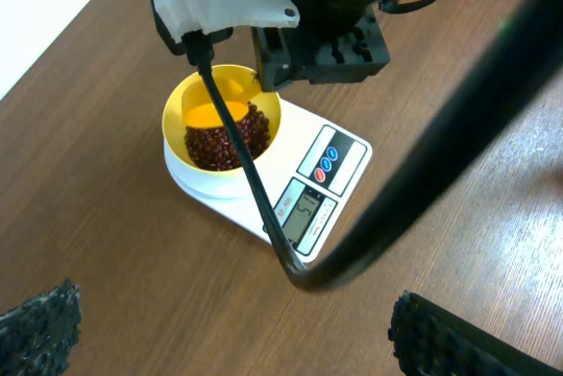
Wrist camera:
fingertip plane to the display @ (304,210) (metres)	0.244
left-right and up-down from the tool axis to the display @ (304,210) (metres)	right by 0.068 and down by 0.108
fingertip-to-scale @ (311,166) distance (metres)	0.292
